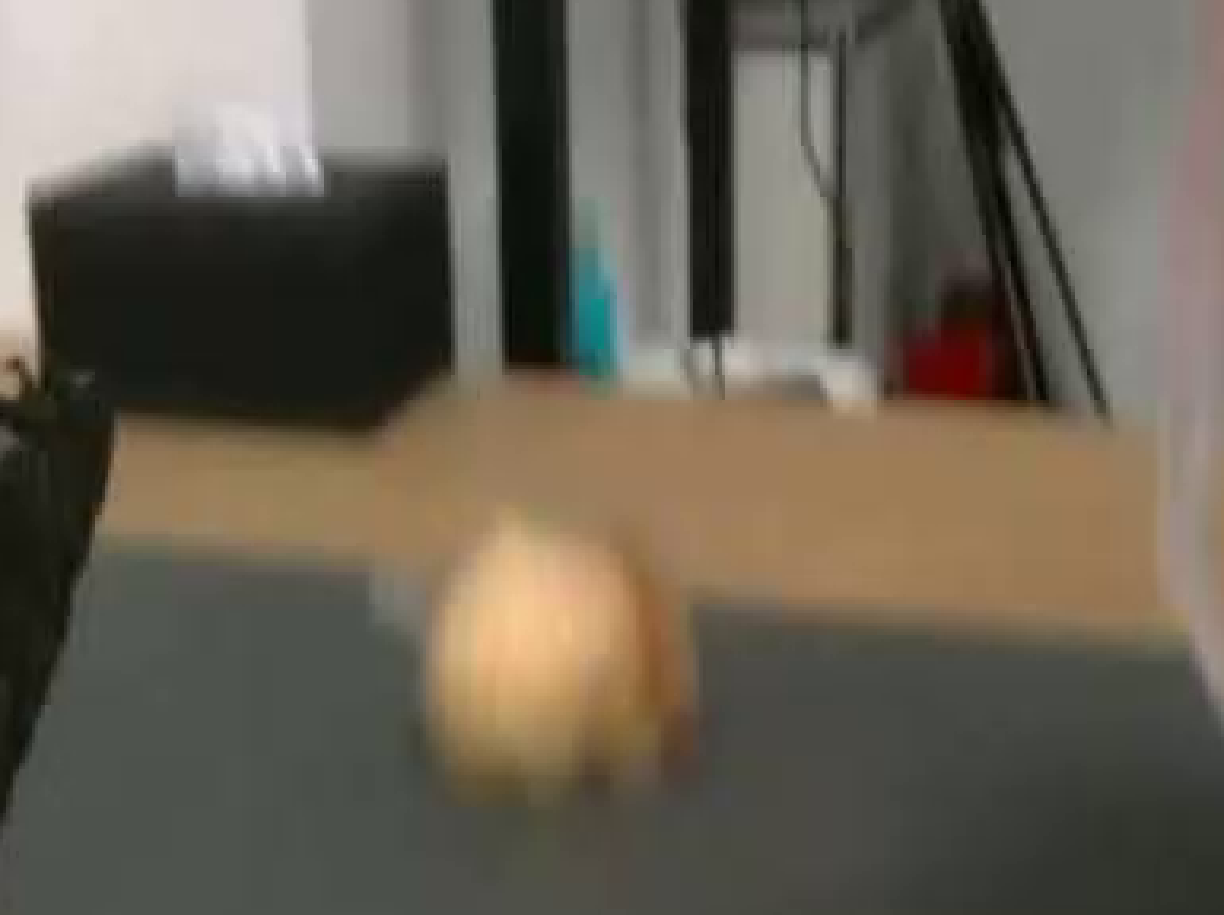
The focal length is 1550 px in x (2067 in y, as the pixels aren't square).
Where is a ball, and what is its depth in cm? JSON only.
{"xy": [551, 659], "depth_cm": 49.1}
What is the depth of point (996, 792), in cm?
50.2
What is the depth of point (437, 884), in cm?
47.1
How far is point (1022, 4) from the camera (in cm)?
301.0
